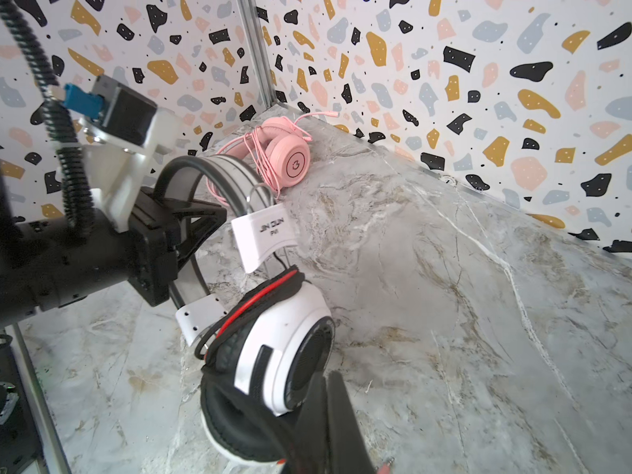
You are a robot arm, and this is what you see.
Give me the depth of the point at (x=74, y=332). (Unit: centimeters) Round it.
45 cm
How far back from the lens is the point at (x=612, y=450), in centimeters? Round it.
29 cm
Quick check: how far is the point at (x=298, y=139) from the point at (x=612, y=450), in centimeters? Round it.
60 cm
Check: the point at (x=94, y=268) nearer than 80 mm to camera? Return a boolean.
false
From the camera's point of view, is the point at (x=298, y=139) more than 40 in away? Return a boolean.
false
